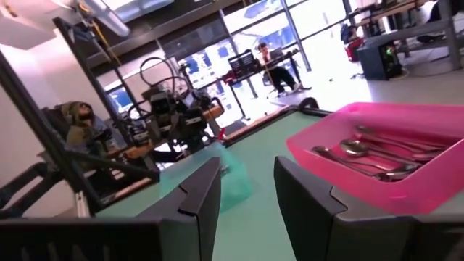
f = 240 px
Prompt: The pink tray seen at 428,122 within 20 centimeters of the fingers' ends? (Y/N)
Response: N

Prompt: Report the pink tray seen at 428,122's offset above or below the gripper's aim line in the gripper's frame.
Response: down 6.3 centimeters

